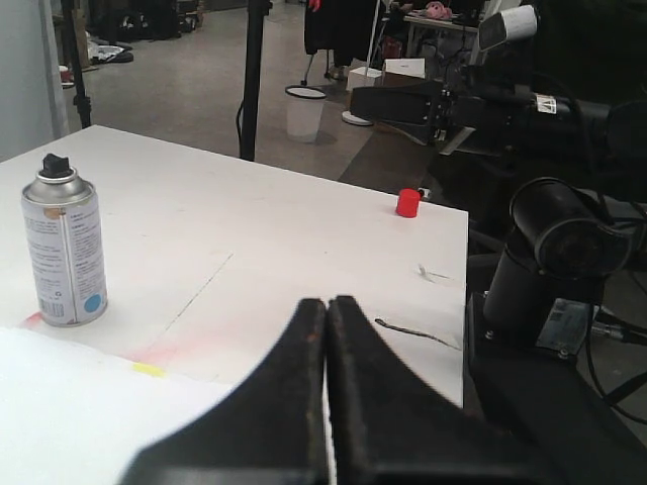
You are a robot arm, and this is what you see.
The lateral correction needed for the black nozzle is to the left.
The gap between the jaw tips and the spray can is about 37 centimetres.
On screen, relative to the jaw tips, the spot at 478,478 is lower.
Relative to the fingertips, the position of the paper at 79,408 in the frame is lower.
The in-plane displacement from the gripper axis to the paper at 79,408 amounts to 20 centimetres to the left and 21 centimetres down.
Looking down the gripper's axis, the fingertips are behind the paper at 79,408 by 23 centimetres.
